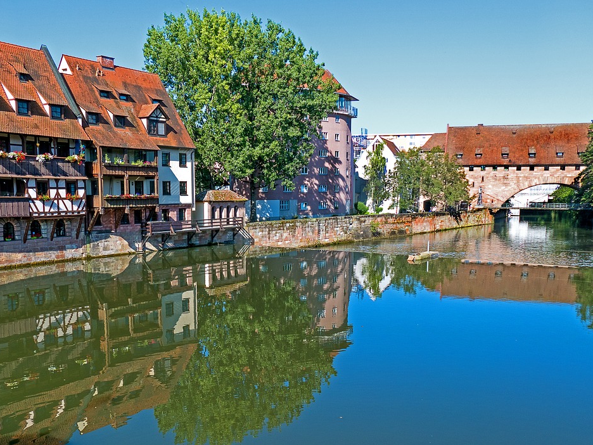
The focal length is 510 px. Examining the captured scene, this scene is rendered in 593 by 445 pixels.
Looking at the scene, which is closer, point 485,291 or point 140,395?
point 140,395

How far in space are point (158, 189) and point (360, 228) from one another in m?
18.9

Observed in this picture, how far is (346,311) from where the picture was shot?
21.3 meters

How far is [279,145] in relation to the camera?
3696 cm

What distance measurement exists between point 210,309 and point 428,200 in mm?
45513

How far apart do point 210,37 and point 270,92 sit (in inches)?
217

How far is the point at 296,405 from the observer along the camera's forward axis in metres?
12.4

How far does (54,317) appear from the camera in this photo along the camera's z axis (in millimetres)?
19218

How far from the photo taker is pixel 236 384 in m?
13.6

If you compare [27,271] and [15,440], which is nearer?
[15,440]

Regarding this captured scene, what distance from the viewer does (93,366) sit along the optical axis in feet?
47.8

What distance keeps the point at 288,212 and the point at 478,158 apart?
102 feet

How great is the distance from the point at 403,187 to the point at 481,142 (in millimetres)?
20219

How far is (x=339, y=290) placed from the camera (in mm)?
25504

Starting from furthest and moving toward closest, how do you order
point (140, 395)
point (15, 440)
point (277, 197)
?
point (277, 197) > point (140, 395) > point (15, 440)

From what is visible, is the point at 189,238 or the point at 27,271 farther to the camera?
the point at 189,238

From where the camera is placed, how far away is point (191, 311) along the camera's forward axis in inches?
820

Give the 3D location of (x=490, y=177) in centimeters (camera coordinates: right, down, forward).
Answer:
(2466, -576, 6566)

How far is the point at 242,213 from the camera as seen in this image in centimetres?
3784

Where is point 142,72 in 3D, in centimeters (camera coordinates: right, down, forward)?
(-1059, -1032, 3538)

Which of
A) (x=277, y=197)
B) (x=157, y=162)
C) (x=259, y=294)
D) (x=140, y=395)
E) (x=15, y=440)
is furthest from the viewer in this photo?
(x=277, y=197)

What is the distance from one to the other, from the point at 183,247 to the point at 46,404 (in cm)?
2279

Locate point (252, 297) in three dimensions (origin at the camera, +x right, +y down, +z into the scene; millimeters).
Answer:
(-1975, 3362, 23046)
